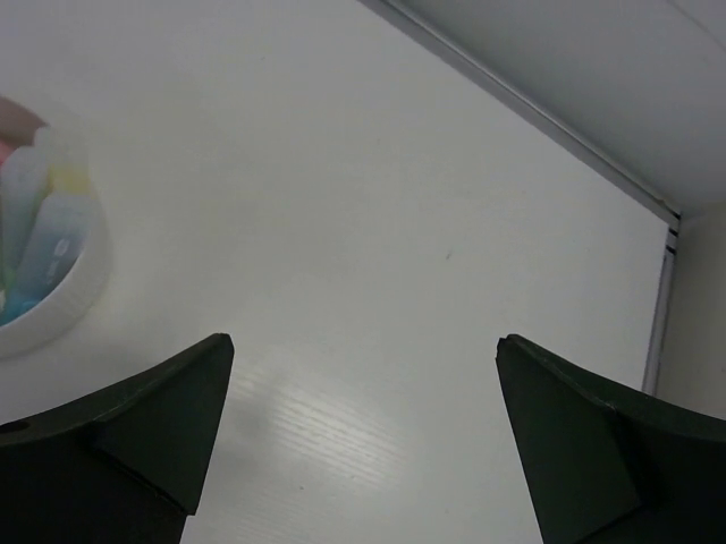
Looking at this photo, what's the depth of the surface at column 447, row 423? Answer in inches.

15.6 inches from the camera.

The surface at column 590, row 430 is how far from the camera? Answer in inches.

That's 3.4 inches.

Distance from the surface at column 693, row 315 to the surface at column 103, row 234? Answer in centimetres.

Looks like 65.5 centimetres.

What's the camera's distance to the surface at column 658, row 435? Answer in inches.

The surface at column 658, row 435 sits about 2.6 inches away.

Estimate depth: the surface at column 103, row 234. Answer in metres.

Close to 0.327 metres.

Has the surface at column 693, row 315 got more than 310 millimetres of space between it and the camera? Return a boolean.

True

